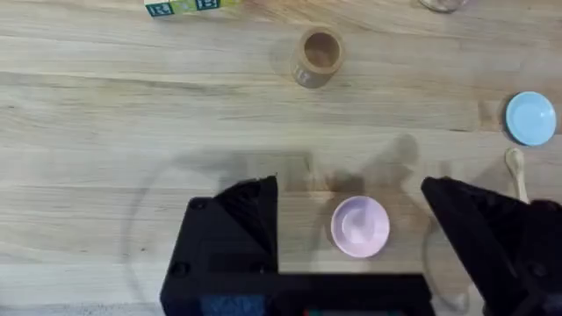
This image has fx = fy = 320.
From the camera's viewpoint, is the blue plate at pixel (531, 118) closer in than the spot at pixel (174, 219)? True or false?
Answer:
false
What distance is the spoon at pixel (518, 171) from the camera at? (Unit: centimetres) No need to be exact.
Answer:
46 centimetres
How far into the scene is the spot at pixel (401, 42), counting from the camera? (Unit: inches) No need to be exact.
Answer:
18 inches
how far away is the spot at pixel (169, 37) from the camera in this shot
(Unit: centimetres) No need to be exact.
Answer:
42 centimetres
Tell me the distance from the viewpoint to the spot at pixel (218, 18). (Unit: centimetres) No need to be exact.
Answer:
43 centimetres
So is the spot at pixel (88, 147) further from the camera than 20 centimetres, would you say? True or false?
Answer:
true
